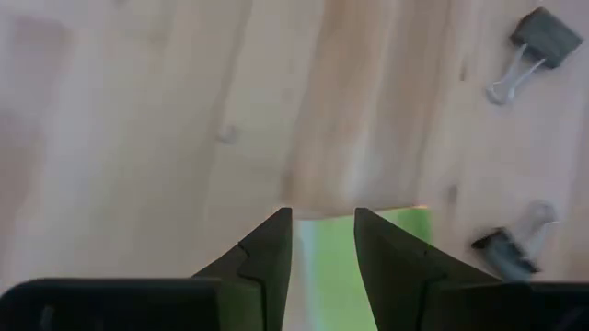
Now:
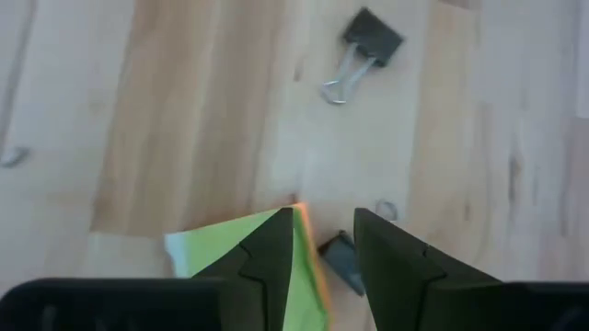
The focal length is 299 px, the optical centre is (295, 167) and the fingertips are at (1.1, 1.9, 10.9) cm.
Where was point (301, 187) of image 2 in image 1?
[461, 183]
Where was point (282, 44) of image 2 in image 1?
[451, 45]
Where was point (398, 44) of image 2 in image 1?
[576, 45]
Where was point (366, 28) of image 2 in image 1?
[539, 29]
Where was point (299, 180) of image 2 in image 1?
[459, 176]
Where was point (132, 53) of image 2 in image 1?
[319, 49]
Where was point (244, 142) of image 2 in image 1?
[410, 137]
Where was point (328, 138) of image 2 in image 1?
[489, 136]
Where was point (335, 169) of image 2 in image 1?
[494, 167]
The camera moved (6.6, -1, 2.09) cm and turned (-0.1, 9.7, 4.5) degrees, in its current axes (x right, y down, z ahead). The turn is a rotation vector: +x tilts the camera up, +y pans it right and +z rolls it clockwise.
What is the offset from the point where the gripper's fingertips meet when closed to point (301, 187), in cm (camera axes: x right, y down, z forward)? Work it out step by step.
Match in image 1: (461, 183)
Lens distortion: small
Corrected for the turn = (461, 183) rotated by (0.1, -9.7, -4.5) degrees = (401, 171)
Parallax in x = 401 - 301 = 100 px
Pixels from centre = 401 - 295 = 106 px
Depth = (focal length * move right - pixels from centre * move ahead) / parallax = (299 * 6.6 - 106 * 2.09) / 100 = (1973.4 - 221.54) / 100 = 1751.86 / 100 = 17.5 cm
Right of the camera = (x - centre x) * depth / focal length = (301 - 295) * 17.5 / 299 = 0.4 cm
Down from the camera = (y - centre y) * depth / focal length = (187 - 167) * 17.5 / 299 = 1.2 cm
Offset = (right, down, depth) - fingertips = (0.4, 1.2, 17.5) - (1.1, 1.9, 10.9) = (-0.7, -0.7, 6.6) cm
Between the fingers? no
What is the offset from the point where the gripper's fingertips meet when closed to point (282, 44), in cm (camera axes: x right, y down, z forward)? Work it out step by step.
Match in image 1: (451, 45)
Lens distortion: small
Corrected for the turn = (451, 45) rotated by (0.1, -9.7, -4.5) degrees = (382, 43)
Parallax in x = 382 - 282 = 100 px
Pixels from centre = 382 - 295 = 87 px
Depth = (focal length * move right - pixels from centre * move ahead) / parallax = (299 * 6.6 - 87 * 2.09) / 100 = (1973.4 - 181.83) / 100 = 1791.57 / 100 = 17.9 cm
Right of the camera = (x - centre x) * depth / focal length = (282 - 295) * 17.9 / 299 = -0.8 cm
Down from the camera = (y - centre y) * depth / focal length = (44 - 167) * 17.9 / 299 = -7.4 cm
Offset = (right, down, depth) - fingertips = (-0.8, -7.4, 17.9) - (1.1, 1.9, 10.9) = (-1.9, -9.3, 7.0) cm
Between the fingers? no
